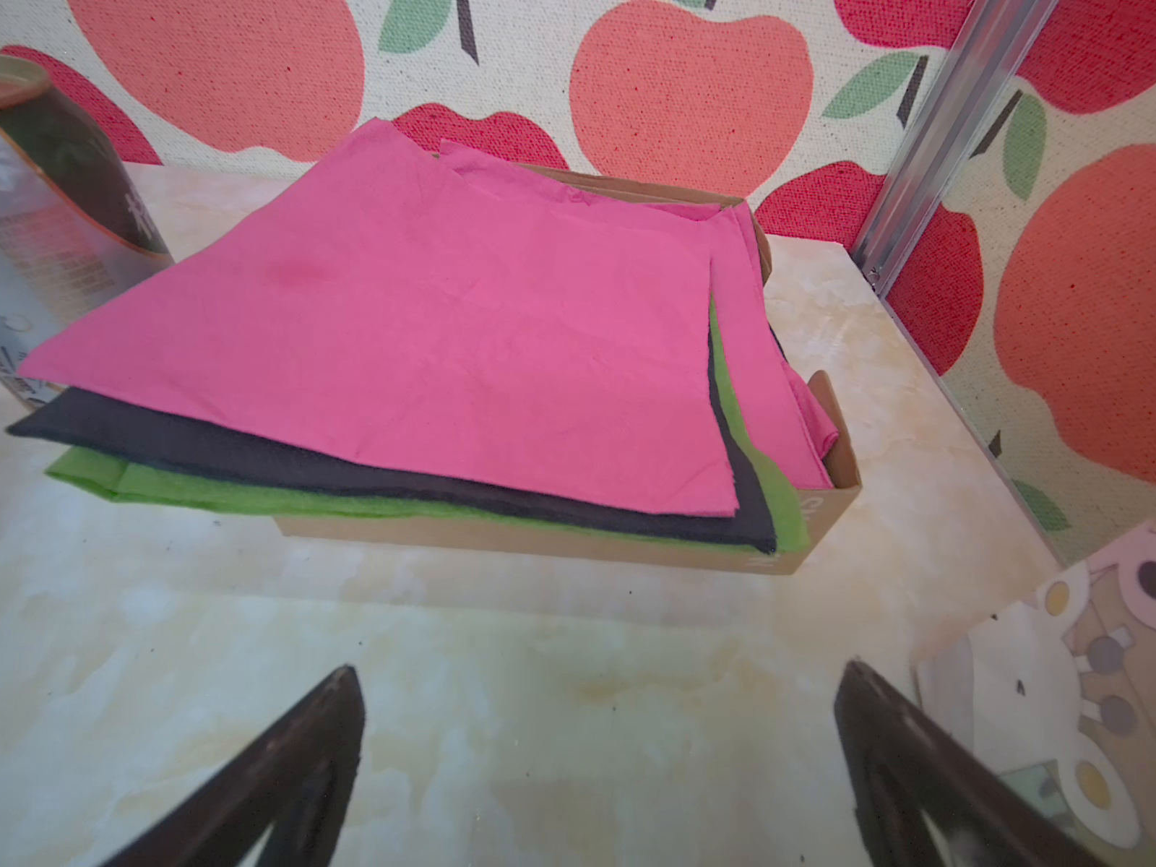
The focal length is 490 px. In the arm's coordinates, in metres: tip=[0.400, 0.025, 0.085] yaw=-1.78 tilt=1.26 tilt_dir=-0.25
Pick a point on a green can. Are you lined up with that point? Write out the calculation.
Green can: pixel (29, 236)
Spot straight below the gripper: (562, 779)
Gap right in the image ≈ -0.170 m
Gap up in the image ≈ 0.107 m
Image right, in the arm's axes = (cos(yaw), sin(yaw)) = (cos(-1.78), sin(-1.78)) = (-0.208, -0.978)
Image up, in the arm's axes = (-sin(yaw), cos(yaw)) = (0.978, -0.208)
Move = gap right × image right + gap up × image up = -0.170 × (-0.208, -0.978) + 0.107 × (0.978, -0.208) = (0.140, 0.144) m
Target = tip + move = (0.400, 0.025) + (0.140, 0.144) = (0.540, 0.169) m
Distance to move = √(0.140² + 0.144²) = 0.201 m
Lined up (within 0.02 m)? 0.201 ≥ 0.02, so no
